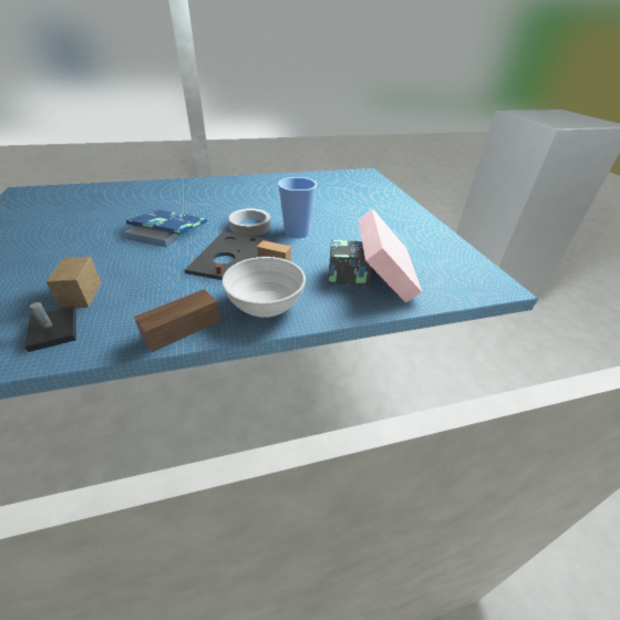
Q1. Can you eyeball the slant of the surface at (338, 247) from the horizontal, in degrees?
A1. 0°

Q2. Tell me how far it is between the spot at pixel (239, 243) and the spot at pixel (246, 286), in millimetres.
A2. 169mm

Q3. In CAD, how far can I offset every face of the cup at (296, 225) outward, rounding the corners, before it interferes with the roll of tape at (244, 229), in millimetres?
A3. 33mm

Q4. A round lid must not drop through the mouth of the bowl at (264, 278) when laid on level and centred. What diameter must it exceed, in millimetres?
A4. 127mm

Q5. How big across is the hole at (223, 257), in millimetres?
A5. 45mm

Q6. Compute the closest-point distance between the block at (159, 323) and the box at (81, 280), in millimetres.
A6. 127mm

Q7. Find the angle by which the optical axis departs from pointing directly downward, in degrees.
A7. 51°

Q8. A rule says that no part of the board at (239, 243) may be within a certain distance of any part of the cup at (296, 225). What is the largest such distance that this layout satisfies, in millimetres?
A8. 48mm

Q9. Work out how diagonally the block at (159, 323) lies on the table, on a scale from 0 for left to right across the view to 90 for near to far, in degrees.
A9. 41°

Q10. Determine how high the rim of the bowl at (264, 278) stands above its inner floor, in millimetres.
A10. 50mm

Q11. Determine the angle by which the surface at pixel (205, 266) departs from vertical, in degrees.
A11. 90°

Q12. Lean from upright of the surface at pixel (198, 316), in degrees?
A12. 1°

